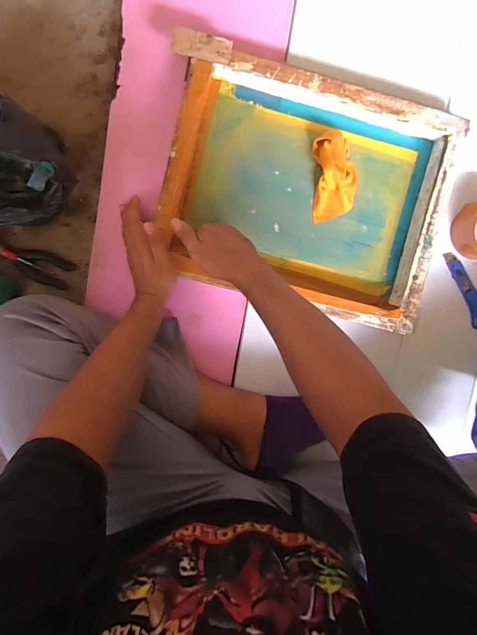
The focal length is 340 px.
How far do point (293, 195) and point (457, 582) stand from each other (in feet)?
1.626

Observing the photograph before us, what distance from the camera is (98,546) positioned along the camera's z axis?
32.7 cm

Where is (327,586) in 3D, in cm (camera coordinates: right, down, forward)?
(7.1, 21.5, 30.7)

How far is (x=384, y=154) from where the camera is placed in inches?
22.23

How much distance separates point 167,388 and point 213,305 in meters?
0.165

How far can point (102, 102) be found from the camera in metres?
0.514

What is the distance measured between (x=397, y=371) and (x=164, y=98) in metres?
0.616

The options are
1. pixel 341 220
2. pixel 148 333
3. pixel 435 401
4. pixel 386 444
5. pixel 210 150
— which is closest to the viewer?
pixel 386 444

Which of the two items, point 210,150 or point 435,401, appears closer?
point 210,150

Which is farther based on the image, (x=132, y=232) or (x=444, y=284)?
(x=444, y=284)

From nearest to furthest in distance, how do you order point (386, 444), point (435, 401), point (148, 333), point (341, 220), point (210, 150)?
point (386, 444) → point (148, 333) → point (210, 150) → point (341, 220) → point (435, 401)

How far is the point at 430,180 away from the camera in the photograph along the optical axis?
568 mm

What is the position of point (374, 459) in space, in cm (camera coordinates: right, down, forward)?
(12.3, 12.8, 33.9)

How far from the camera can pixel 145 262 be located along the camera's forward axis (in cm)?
48.1

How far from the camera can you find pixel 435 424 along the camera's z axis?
657mm

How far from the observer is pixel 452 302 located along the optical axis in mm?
631

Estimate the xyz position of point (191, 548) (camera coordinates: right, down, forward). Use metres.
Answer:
(-0.046, 0.213, 0.343)

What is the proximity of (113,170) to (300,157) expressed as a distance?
12.28 inches

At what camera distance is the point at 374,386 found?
37.5 centimetres

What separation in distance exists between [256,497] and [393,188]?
1.742 feet

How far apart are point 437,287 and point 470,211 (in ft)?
0.447

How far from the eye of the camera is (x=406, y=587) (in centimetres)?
29.7

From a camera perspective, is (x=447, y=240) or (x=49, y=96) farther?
(x=447, y=240)
